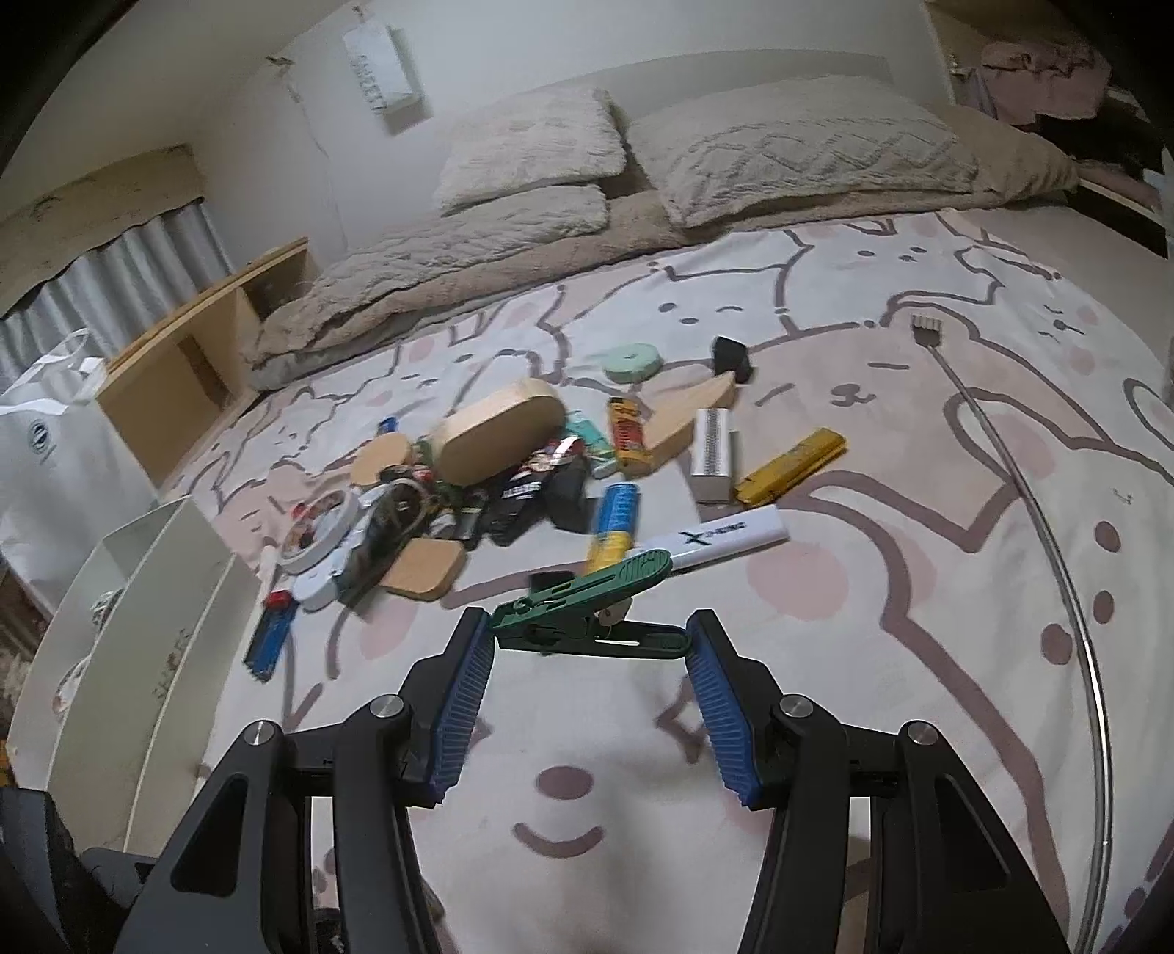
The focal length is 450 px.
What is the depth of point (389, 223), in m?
0.98
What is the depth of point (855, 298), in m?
0.35
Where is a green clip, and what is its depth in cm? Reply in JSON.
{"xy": [588, 610], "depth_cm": 10.3}
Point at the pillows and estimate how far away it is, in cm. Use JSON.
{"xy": [800, 147], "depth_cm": 52.7}
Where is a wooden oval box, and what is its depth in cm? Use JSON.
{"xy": [500, 430], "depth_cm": 27.3}
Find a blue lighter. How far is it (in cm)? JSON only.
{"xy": [268, 639], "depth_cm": 26.7}
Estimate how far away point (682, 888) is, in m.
0.11
